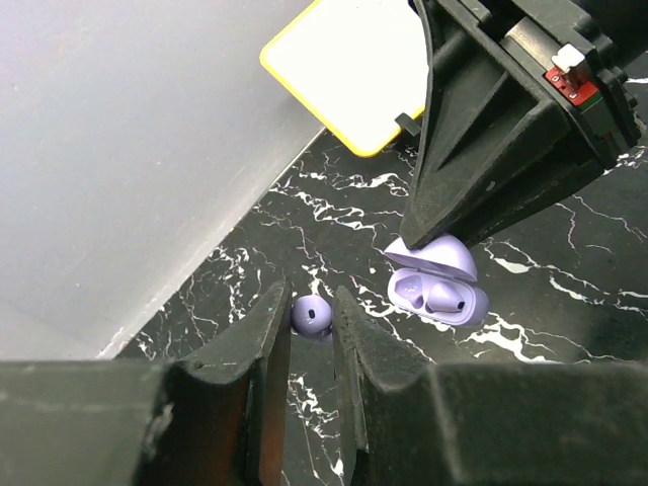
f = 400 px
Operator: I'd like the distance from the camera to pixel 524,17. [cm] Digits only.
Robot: 14.9
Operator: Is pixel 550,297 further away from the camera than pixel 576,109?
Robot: yes
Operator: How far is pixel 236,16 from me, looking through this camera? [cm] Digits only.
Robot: 50.0
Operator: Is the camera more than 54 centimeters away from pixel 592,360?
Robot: no
